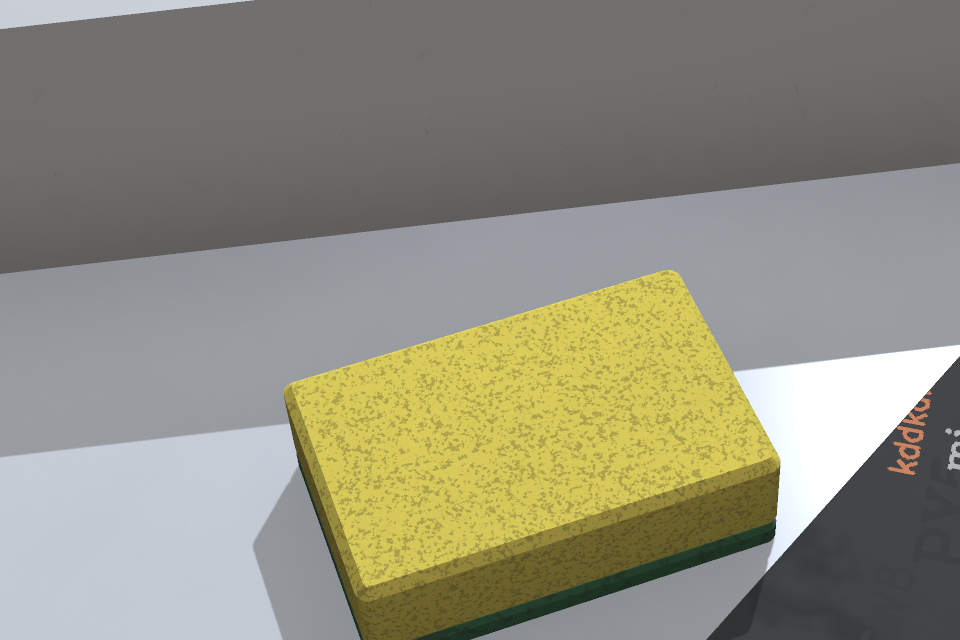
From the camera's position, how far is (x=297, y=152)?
0.482 m

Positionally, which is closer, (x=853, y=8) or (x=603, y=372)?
(x=603, y=372)

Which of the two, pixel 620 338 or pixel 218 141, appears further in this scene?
pixel 218 141

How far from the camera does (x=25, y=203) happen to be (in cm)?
48.6

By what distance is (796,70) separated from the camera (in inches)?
18.81

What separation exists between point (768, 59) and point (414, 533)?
14.1cm

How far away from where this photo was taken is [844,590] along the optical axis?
431 mm

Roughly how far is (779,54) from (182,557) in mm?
172

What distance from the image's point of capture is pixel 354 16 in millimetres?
453

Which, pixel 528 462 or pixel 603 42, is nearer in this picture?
pixel 528 462

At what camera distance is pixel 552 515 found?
1.358ft

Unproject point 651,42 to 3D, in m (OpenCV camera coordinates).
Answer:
(0.038, -0.061, 0.467)

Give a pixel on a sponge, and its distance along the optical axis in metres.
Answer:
(533, 463), 0.422 metres

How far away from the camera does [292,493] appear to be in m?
0.456

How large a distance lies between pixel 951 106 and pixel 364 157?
0.137 meters

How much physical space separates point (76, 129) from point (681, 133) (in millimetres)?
138

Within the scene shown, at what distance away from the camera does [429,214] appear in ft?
1.647

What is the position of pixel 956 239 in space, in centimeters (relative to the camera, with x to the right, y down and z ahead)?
(11.1, -1.9, 49.1)
